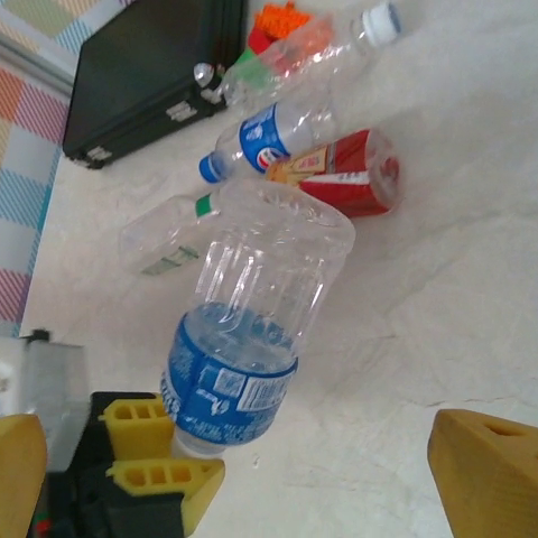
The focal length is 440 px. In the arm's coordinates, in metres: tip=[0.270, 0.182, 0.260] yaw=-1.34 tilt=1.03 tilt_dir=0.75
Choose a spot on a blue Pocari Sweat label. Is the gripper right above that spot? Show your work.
Blue Pocari Sweat label: at (228, 396)
Spot straight below the gripper: (489, 439)
Offset right in the picture ≈ -0.070 m
Offset up in the picture ≈ 0.018 m
Picture right, in the arm's axes = (cos(yaw), sin(yaw)) = (cos(-1.34), sin(-1.34)) = (0.229, -0.973)
Picture up, in the arm's axes = (-sin(yaw), cos(yaw)) = (0.973, 0.229)
Move = offset right × picture right + offset up × picture up = -0.070 × (0.229, -0.973) + 0.018 × (0.973, 0.229) = (0.001, 0.072) m
Target = tip + move = (0.270, 0.182) + (0.001, 0.072) = (0.271, 0.254) m
Distance to move = √(0.001² + 0.072²) = 0.072 m
Lined up (within 0.02 m)? 0.072 ≥ 0.02, so no
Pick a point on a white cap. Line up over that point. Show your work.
White cap: at (381, 24)
Spot straight below the gripper: (489, 439)
Offset right in the picture ≈ -0.003 m
Offset up in the picture ≈ 0.308 m
Picture right, in the arm's axes = (cos(yaw), sin(yaw)) = (cos(-1.34), sin(-1.34)) = (0.229, -0.973)
Picture up, in the arm's axes = (-sin(yaw), cos(yaw)) = (0.973, 0.229)
Move = offset right × picture right + offset up × picture up = -0.003 × (0.229, -0.973) + 0.308 × (0.973, 0.229) = (0.299, 0.073) m
Target = tip + move = (0.270, 0.182) + (0.299, 0.073) = (0.569, 0.255) m
Distance to move = √(0.299² + 0.073²) = 0.308 m
Already lined up (within 0.02 m)? 0.308 ≥ 0.02, so no
